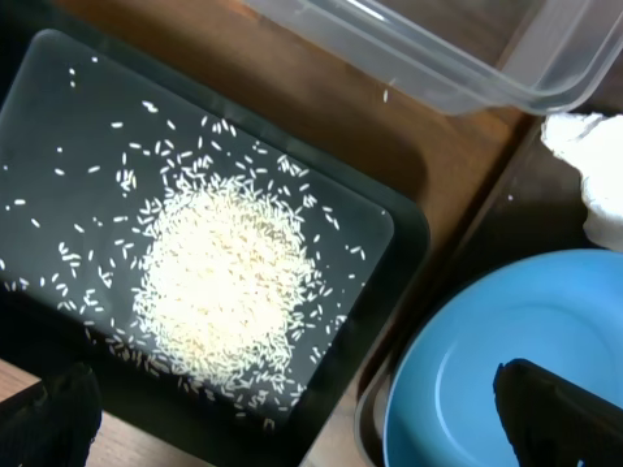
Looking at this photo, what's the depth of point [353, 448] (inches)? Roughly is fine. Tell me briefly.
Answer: The estimated depth of point [353, 448] from the camera is 11in.
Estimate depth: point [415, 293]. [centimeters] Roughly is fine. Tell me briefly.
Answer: Along the camera's viewing axis, point [415, 293] is 27cm out.
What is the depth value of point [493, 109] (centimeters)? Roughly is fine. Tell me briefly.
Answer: Measured from the camera, point [493, 109] is 26cm away.
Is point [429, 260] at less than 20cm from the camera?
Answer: no
